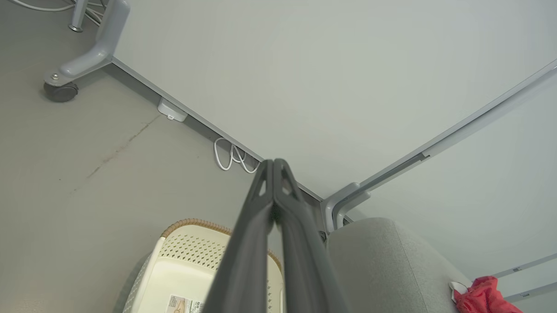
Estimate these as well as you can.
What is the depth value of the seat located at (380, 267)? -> That's 0.555 m.
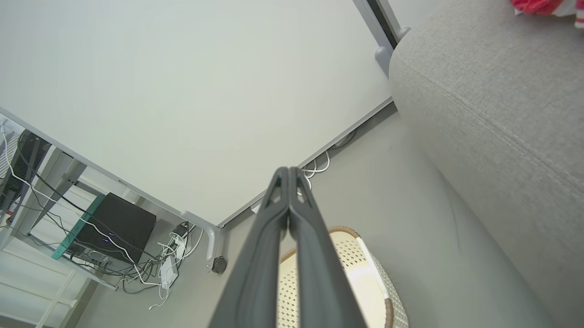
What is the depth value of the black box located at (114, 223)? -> That's 1.736 m.
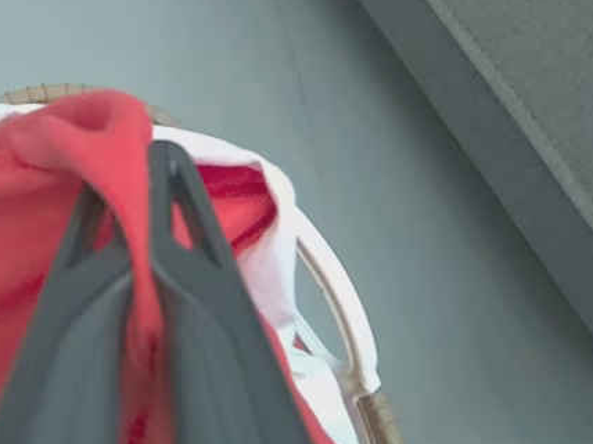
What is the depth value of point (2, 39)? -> That's 0.412 m.
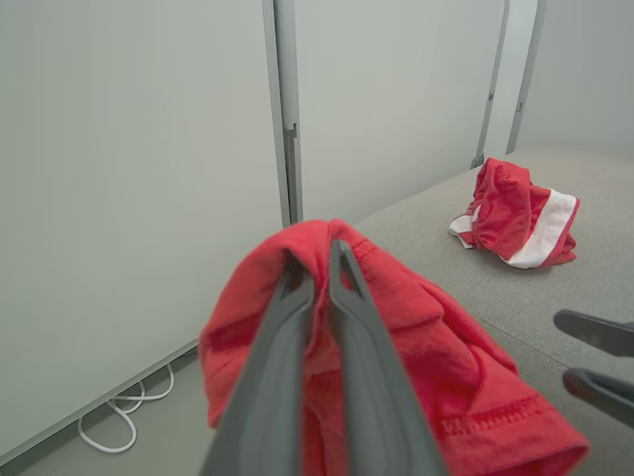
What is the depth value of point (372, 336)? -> That's 0.068 m.
